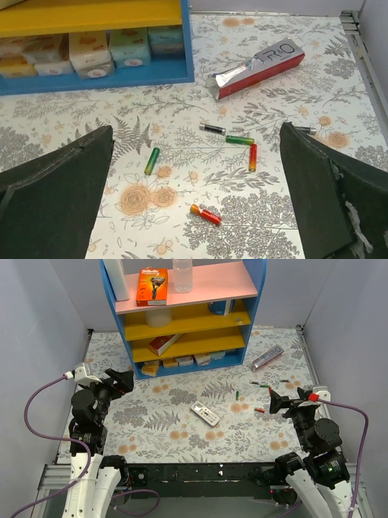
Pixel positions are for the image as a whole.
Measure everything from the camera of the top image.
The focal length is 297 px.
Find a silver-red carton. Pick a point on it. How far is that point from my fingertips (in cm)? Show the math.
Where the fingertips would meet: pixel (195, 132), depth ≈ 14.9 cm
Silver-red carton: pixel (257, 67), depth ≈ 51.6 cm
Forward = object depth - fingertip depth = 51.6 - 14.9 = 36.7 cm
Right of the fingertips ≈ 10.4 cm
Down from the fingertips ≈ -6.5 cm
Straight-line distance = √(forward² + right² + down²) = √(36.7² + 10.4² + (-6.5)²) = 38.7 cm
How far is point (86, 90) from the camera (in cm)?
56.2
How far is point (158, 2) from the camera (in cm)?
49.2
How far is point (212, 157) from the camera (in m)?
0.452
